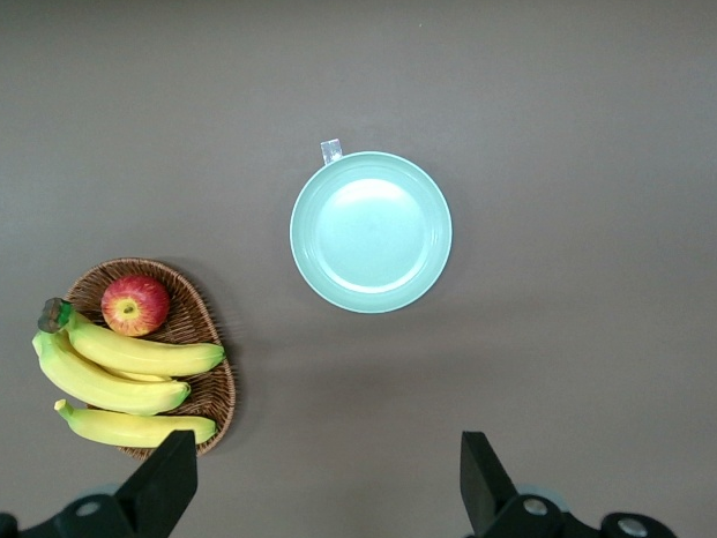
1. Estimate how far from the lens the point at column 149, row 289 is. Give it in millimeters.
538 mm
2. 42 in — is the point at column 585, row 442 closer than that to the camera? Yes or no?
yes
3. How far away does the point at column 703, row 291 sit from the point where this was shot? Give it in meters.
0.559 m
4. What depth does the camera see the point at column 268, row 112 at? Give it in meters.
0.561 m
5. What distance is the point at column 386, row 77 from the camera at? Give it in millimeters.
550 mm
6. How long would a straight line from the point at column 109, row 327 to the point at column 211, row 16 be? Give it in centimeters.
41.4 cm
